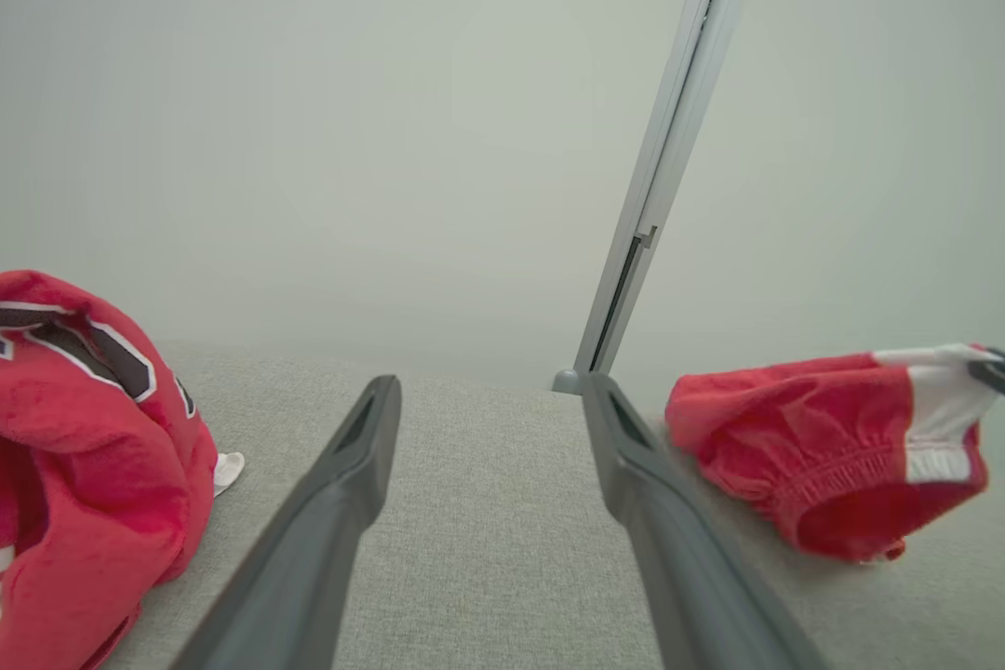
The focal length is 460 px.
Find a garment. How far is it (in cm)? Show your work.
Position in the image: (819, 446)
Edge pixels: (701, 473), (979, 446)
Span in the image = √((979 − 701)² + (473 − 446)²) = 279 px
Physical span ≈ 15.8 cm
Depth = focal length × physical span / span in the image = 460 × 15.8 / 279 = 26.1 cm
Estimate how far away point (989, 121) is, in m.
0.61
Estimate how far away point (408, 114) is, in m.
0.60
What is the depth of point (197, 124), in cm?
58.8
